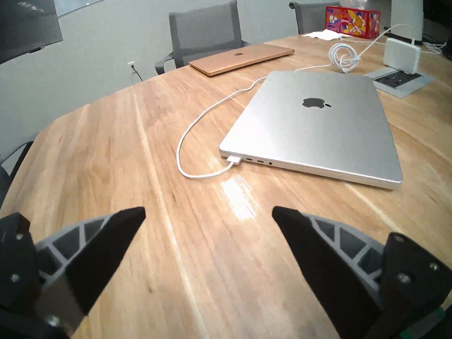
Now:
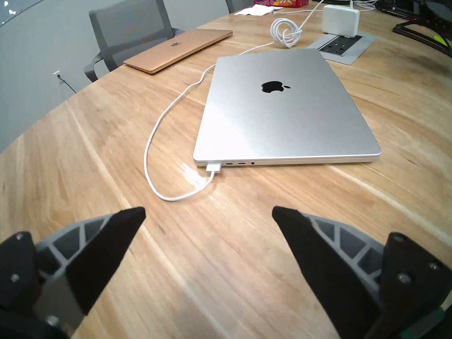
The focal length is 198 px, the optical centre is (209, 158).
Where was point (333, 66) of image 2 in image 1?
[382, 96]
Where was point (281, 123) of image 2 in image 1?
[310, 135]
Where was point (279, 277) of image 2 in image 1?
[259, 264]
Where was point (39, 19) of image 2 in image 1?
[123, 9]
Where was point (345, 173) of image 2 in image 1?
[359, 193]
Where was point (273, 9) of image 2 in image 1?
[342, 36]
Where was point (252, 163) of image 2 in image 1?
[270, 163]
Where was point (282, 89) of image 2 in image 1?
[322, 106]
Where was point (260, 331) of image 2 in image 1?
[224, 307]
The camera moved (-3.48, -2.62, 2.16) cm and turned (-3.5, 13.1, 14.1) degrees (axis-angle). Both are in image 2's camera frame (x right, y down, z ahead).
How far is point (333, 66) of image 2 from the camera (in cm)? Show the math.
In image 1: (382, 96)
Lens distortion: too large to triangulate
Depth ≈ 36.4 cm
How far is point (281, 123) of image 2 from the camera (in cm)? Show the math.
In image 1: (310, 135)
Lens distortion: small
Without the rotation = (310, 135) rotated by (3.5, -13.1, -14.1) degrees = (250, 108)
Shift in x = 250 − 281 = -31 px
Pixels from centre = 250 − 209 = 41 px
Depth = (focal length × move right − pixels from centre × move ahead) ÷ shift = (198 × (-3.48) − 41 × 2.16) ÷ (-31) = (-689.04 − 88.56) ÷ (-31) = -777.6 ÷ (-31) = 25.1 cm
